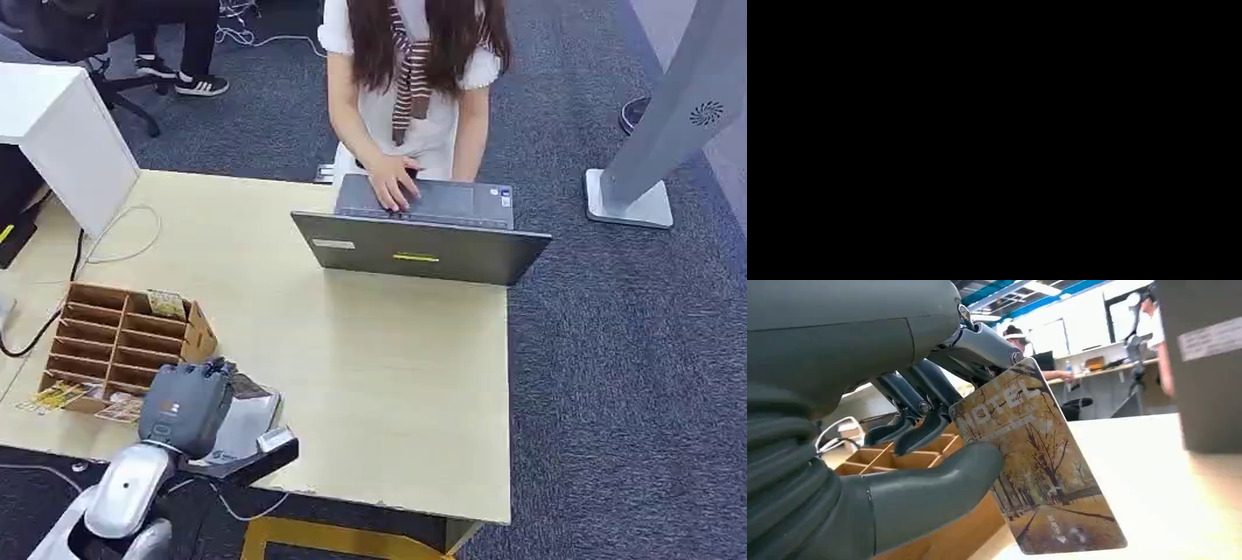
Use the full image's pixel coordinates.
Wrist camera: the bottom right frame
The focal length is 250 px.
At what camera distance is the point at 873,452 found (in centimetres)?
31.7

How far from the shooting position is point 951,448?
219mm

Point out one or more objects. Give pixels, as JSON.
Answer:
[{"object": "card", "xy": [1039, 473]}]
